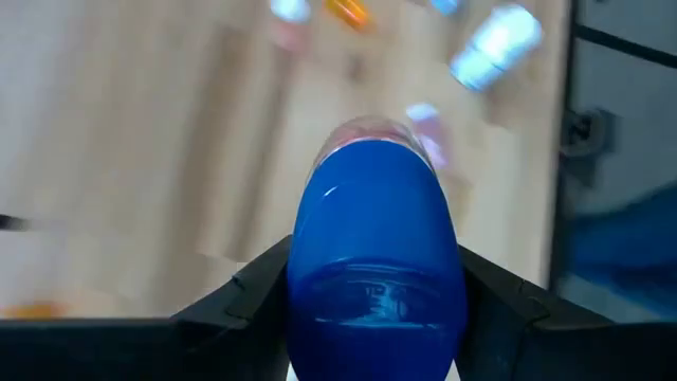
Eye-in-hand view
The range from the camera to the blue lid @ column 377, row 254 is 7 cm.
Of the point at column 349, row 291 and the point at column 84, row 289, the camera is farther from the point at column 84, row 289.
In this photo, of the point at column 409, row 336 and the point at column 384, row 76, the more distant one is the point at column 384, row 76.
